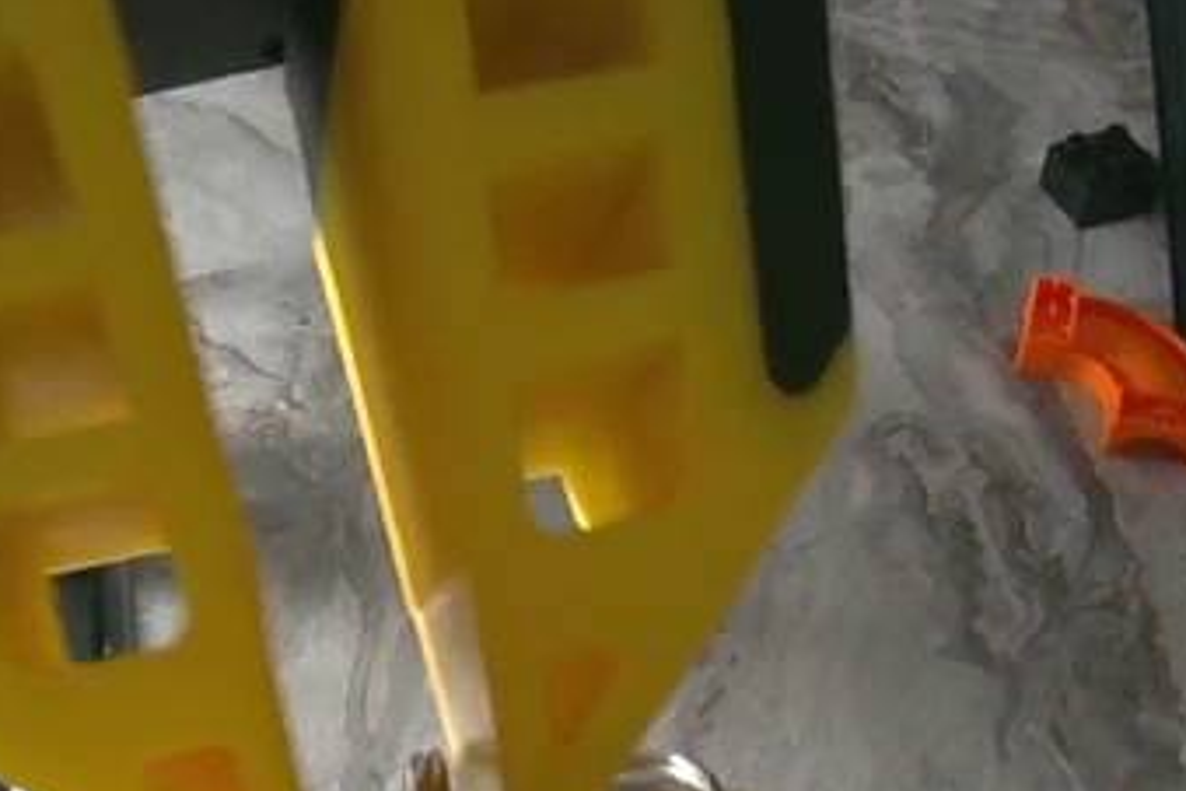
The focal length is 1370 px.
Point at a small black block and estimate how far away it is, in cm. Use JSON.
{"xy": [1103, 180], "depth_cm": 52.3}
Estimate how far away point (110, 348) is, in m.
0.079
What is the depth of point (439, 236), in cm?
7.9
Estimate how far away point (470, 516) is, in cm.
8.3
